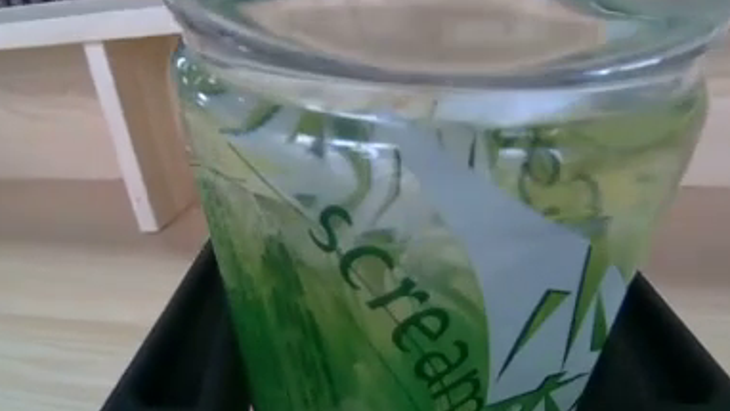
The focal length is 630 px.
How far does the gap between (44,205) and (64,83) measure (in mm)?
122

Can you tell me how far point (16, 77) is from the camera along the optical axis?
2.072ft

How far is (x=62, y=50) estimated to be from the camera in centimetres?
59.1

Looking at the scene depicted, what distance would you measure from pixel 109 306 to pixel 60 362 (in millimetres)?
59

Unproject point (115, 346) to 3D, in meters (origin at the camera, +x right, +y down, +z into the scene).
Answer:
(-0.154, 0.088, 0.380)

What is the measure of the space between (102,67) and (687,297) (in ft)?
1.405

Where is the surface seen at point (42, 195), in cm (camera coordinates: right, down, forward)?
(-33.0, -0.9, 63.7)

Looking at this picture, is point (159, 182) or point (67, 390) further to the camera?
point (159, 182)

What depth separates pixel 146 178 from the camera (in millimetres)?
517

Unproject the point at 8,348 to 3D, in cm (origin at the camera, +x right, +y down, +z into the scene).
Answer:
(-22.9, 9.2, 39.3)

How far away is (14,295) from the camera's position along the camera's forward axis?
45.8cm

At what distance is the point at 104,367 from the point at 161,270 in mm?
109

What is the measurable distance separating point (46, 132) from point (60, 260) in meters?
0.215

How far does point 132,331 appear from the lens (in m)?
0.392

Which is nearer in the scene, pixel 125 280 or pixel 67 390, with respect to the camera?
pixel 67 390

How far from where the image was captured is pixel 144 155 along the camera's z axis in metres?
0.514

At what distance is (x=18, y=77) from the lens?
0.630 meters

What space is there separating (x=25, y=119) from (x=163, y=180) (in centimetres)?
22.8

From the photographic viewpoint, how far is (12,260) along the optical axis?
509 millimetres

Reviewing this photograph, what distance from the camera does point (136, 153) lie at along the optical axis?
1.657 feet
